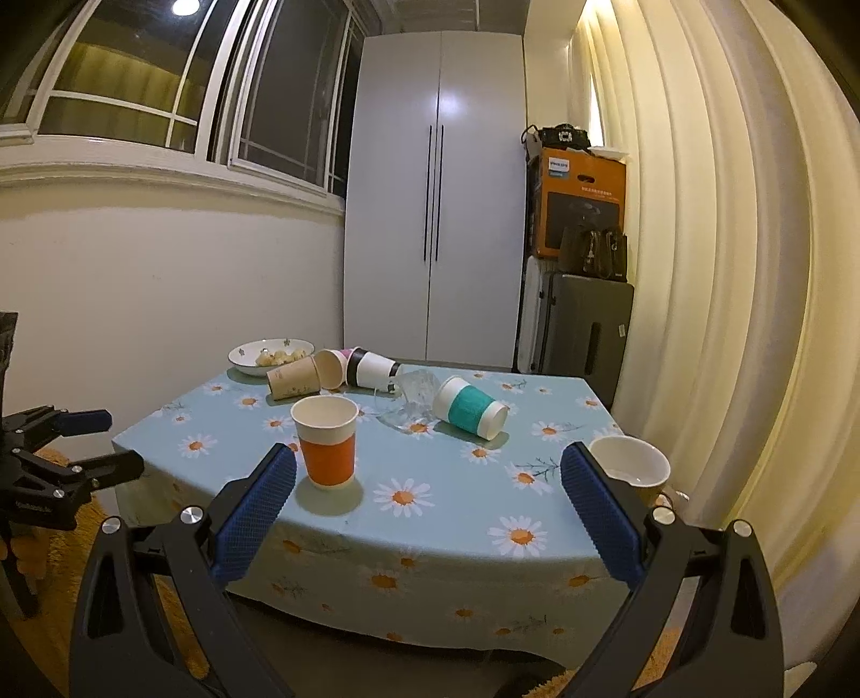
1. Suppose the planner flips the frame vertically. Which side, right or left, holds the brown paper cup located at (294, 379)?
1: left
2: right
1
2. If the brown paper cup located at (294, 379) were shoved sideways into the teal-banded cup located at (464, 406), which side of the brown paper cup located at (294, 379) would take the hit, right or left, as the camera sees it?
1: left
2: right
2
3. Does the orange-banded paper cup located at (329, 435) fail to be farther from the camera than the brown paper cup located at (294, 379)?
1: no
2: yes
2
